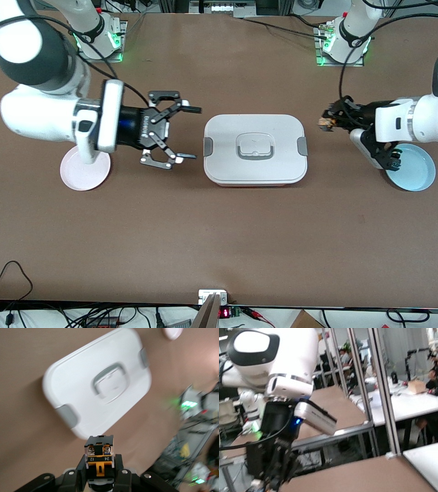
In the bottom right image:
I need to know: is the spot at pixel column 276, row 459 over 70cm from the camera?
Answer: no
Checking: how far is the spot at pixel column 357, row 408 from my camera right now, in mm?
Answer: 2617mm
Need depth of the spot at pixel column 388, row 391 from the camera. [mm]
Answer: 1351mm
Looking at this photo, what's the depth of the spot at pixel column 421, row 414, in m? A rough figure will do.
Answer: 2.21m
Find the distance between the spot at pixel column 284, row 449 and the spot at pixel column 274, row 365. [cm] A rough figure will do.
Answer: 17cm
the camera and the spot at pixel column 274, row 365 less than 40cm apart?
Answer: no
